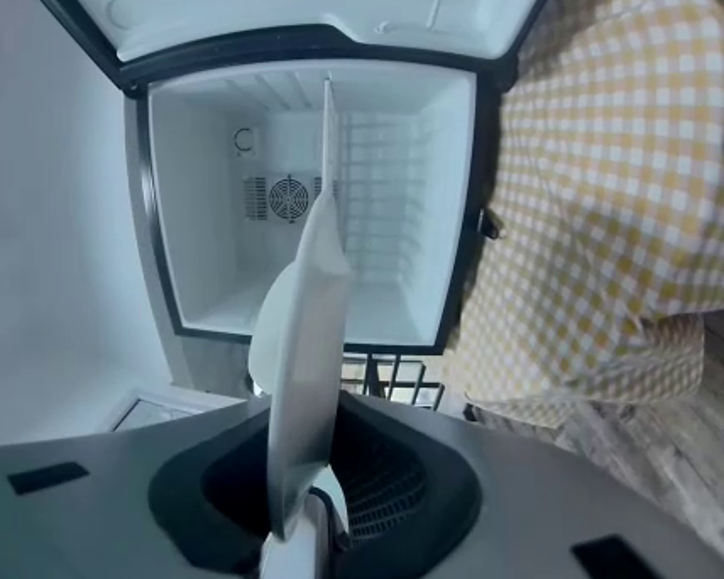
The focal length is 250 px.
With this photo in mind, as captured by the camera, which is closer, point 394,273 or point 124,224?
point 394,273

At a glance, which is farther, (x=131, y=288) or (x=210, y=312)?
(x=131, y=288)

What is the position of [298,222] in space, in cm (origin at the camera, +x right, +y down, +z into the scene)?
(-12.9, -13.8, 50.6)

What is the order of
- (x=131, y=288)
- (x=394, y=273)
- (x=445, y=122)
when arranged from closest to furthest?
1. (x=445, y=122)
2. (x=394, y=273)
3. (x=131, y=288)

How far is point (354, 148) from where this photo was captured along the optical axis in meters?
0.450

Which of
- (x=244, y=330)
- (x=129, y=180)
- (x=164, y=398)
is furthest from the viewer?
(x=164, y=398)

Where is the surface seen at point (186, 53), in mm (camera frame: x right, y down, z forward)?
(-166, -238, 159)

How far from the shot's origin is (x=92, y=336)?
1416 millimetres

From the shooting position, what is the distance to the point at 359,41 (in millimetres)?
153

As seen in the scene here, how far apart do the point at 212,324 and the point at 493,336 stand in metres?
0.415

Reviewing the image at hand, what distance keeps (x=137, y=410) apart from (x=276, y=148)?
1.949 m

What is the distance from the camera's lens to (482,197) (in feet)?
1.069

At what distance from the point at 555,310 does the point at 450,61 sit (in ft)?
0.906

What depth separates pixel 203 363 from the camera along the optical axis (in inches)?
77.08

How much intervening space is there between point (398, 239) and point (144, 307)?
1658mm

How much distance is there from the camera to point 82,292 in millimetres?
1256

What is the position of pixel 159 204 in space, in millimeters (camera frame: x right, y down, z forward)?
(-277, -117, 277)

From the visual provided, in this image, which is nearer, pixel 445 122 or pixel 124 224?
pixel 445 122

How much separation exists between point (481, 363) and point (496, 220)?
0.188m

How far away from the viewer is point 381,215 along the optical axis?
0.511 m

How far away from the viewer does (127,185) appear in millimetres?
984

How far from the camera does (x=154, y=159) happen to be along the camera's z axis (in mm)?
250

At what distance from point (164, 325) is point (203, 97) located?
5.574 feet
